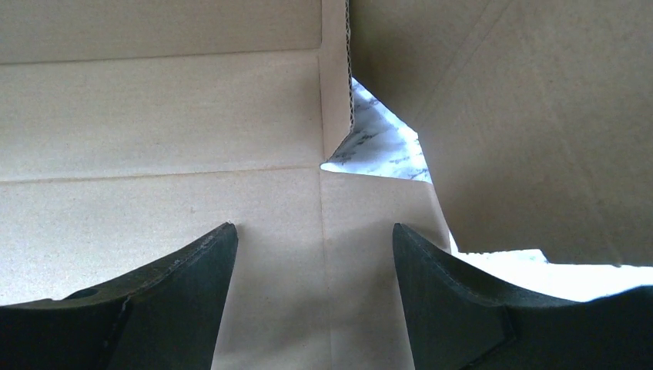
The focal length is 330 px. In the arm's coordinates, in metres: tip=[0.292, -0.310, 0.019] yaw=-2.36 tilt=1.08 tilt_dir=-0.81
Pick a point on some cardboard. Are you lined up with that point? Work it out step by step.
Cardboard: pixel (175, 102)
Spot straight below the gripper: (313, 232)
Gap right in the picture: about -0.070 m
Gap up in the picture: about 0.063 m
Picture right, in the arm's axes = (cos(yaw), sin(yaw)) = (cos(-2.36), sin(-2.36)) = (-0.710, -0.704)
Picture up, in the arm's axes = (-sin(yaw), cos(yaw)) = (0.704, -0.710)
Move = gap right * picture right + gap up * picture up = -0.070 * (-0.710, -0.704) + 0.063 * (0.704, -0.710) = (0.094, 0.005) m
Target = tip + move = (0.292, -0.310) + (0.094, 0.005) = (0.386, -0.305) m
Length of the move = sqrt(0.094^2 + 0.005^2) = 0.094 m
Lined up (within 0.02 m)? 0.094 >= 0.02, so no
